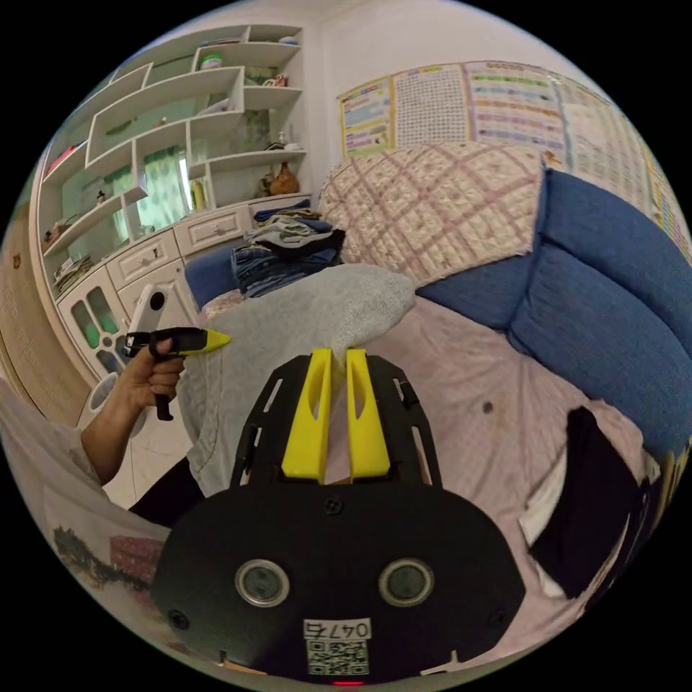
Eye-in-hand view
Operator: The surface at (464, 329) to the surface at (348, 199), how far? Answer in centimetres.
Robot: About 138.3 centimetres, straight-line.
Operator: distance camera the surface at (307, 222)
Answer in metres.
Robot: Approximately 1.334 metres.
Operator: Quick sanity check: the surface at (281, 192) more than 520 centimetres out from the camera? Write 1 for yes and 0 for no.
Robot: 0
